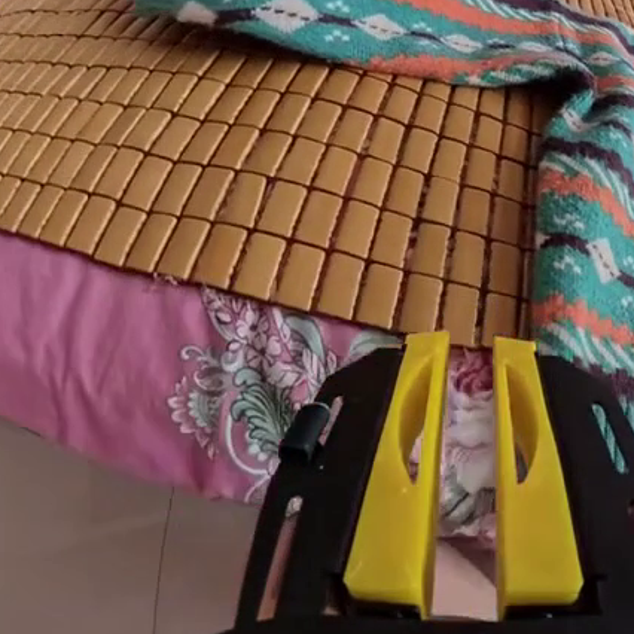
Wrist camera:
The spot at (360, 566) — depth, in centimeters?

Around 6.4 cm

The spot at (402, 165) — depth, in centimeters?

Around 25.2 cm

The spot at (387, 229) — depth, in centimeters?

Around 23.4 cm

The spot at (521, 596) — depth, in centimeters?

Around 5.1 cm

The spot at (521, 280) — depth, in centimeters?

Around 22.0 cm

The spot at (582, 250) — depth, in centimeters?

Around 19.7 cm

